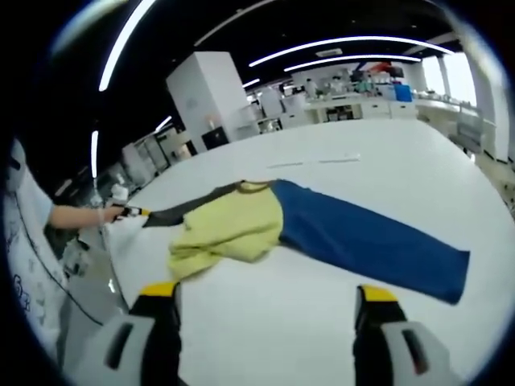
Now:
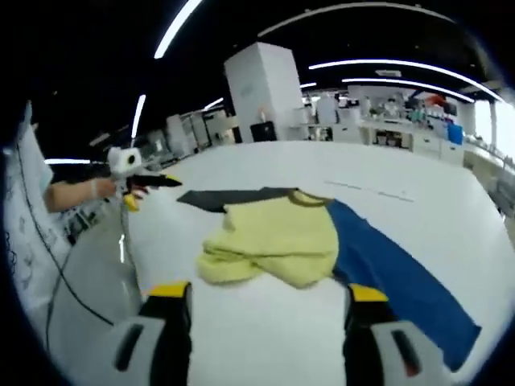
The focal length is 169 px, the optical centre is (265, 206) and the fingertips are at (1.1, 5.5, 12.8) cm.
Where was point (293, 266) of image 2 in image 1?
[244, 244]
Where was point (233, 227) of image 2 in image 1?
[189, 227]
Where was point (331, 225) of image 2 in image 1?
[276, 201]
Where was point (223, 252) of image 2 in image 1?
[183, 249]
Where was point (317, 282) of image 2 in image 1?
[267, 253]
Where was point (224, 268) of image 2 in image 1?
[187, 263]
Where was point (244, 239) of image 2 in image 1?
[199, 234]
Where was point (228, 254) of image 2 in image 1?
[188, 250]
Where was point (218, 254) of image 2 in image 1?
[180, 253]
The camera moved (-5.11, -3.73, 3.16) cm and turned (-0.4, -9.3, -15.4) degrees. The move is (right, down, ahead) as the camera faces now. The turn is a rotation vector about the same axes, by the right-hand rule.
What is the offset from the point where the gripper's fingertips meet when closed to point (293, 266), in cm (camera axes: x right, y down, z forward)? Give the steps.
Same point in image 1: (244, 244)
Lens distortion: too large to triangulate
Depth ≈ 25.8 cm
Right of the camera ≈ 4.5 cm
Down from the camera ≈ 9.6 cm
From the fingertips = (right, down, depth) - fingertips = (4.5, 9.6, 25.8) - (1.1, 5.5, 12.8) = (3.4, 4.1, 13.0) cm
Would the fingertips close on that exact spot? no
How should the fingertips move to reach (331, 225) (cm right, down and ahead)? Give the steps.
Same point in image 1: (276, 201)
Lens distortion: too large to triangulate
Depth ≈ 32.5 cm
Right of the camera ≈ 13.5 cm
Down from the camera ≈ 3.9 cm
From the fingertips = (right, down, depth) - fingertips = (13.5, 3.9, 32.5) - (1.1, 5.5, 12.8) = (12.4, -1.6, 19.7) cm
Would the fingertips close on that exact spot? no
